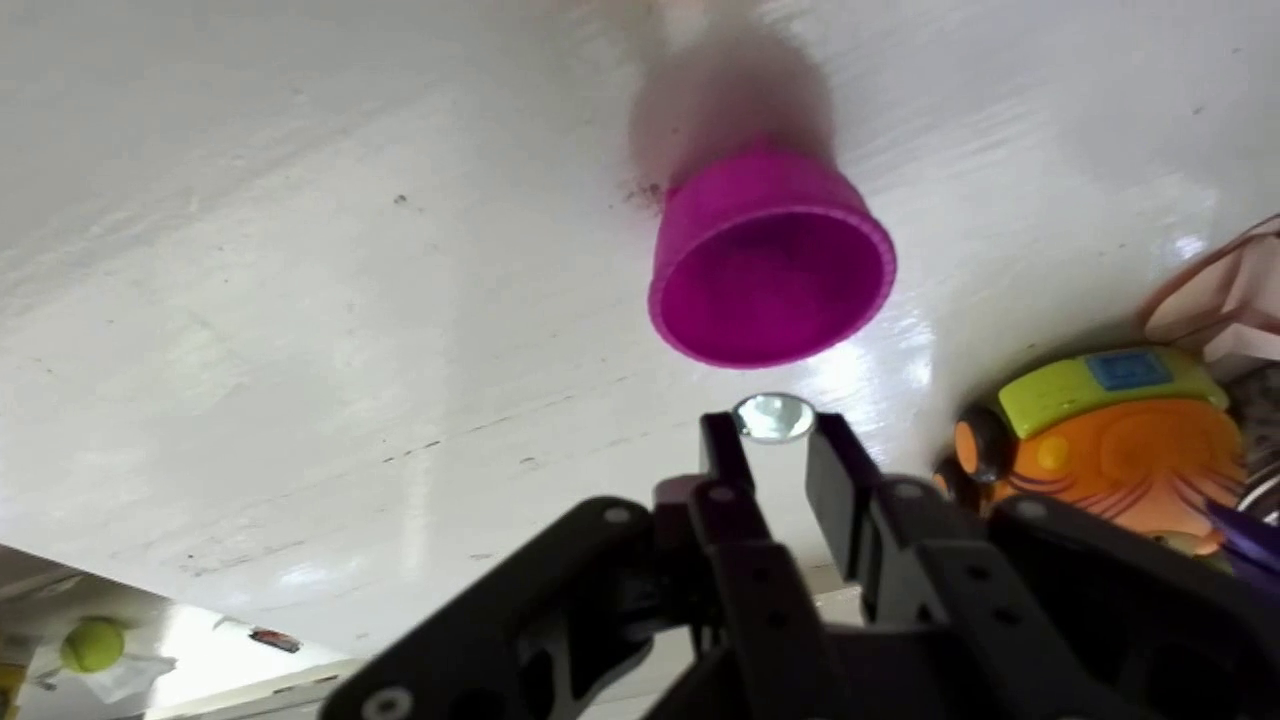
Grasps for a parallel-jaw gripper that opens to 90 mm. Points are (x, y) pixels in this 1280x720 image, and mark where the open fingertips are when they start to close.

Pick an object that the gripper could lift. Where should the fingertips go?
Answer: [[608, 276], [914, 188]]

